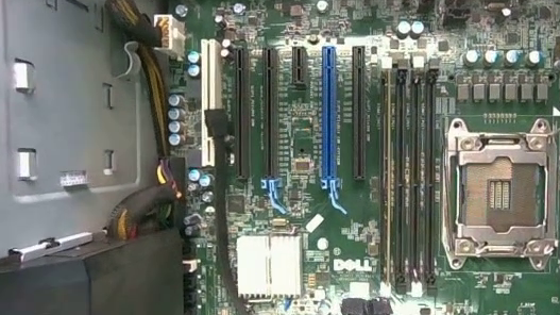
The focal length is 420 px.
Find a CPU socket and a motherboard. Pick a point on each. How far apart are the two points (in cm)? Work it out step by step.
CPU socket: at (499, 176), depth: about 28.3 cm
Motherboard: at (409, 170), depth: about 28.8 cm
Offset in the image plane: about 6.1 cm
Depth offset = 28.8 - 28.3 = 0.5 cm
Straight-line distance = sqrt(offset in the image plane^2 + depth offset^2) = sqrt(6.1^2 + 0.5^2) = 6.1 cm
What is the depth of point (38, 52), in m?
0.190
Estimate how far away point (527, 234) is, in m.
0.281
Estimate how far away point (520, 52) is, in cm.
28.2
